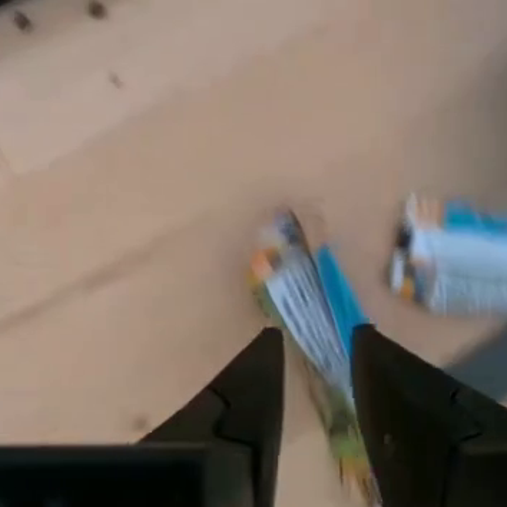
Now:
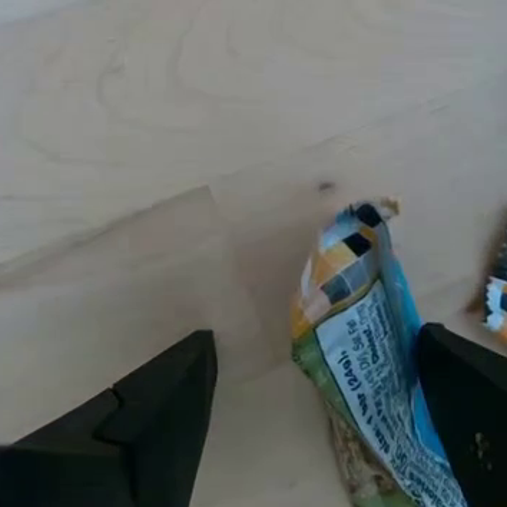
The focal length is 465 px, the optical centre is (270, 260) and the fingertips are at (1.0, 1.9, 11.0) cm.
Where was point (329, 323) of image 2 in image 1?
[274, 281]
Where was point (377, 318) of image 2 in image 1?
[305, 278]
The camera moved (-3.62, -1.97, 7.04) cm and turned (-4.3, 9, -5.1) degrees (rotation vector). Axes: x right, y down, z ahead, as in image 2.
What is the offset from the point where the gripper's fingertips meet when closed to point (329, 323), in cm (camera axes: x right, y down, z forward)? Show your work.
In image 1: (274, 281)
Lens distortion: small
Corrected for the turn = (274, 281) rotated by (4.3, -9, 5.1) degrees = (200, 243)
Shift in x = 200 − 329 = -129 px
Pixels from centre = 200 − 270 = -70 px
Depth = (focal length × move right − pixels from centre × move ahead) / shift = (465 × (-3.62) − (-70) × 7.04) / (-129) = (-1683.3 − (-492.8)) / (-129) = -1190.5 / (-129) = 9.2 cm
Right of the camera = (x − centre x) × depth / focal length = (329 − 270) × 9.2 / 465 = 1.2 cm
Down from the camera = (y − centre y) × depth / focal length = (323 − 260) × 9.2 / 465 = 1.2 cm
From the fingertips = (right, down, depth) − fingertips = (1.2, 1.2, 9.2) − (1.0, 1.9, 11.0) = (0.2, -0.7, -1.8) cm
Would the fingertips close on that exact spot? maybe
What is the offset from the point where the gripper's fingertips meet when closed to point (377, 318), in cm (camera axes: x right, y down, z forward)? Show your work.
In image 1: (305, 278)
Lens distortion: small
Corrected for the turn = (305, 278) rotated by (4.3, -9, 5.1) degrees = (232, 243)
Shift in x = 232 − 377 = -145 px
Pixels from centre = 232 − 270 = -38 px
Depth = (focal length × move right − pixels from centre × move ahead) / shift = (465 × (-3.62) − (-38) × 7.04) / (-145) = (-1683.3 − (-267.52)) / (-145) = -1415.78 / (-145) = 9.8 cm
Right of the camera = (x − centre x) × depth / focal length = (377 − 270) × 9.8 / 465 = 2.3 cm
Down from the camera = (y − centre y) × depth / focal length = (318 − 260) × 9.8 / 465 = 1.2 cm
From the fingertips = (right, down, depth) − fingertips = (2.3, 1.2, 9.8) − (1.0, 1.9, 11.0) = (1.3, -0.7, -1.2) cm
Would the fingertips close on that exact spot? maybe
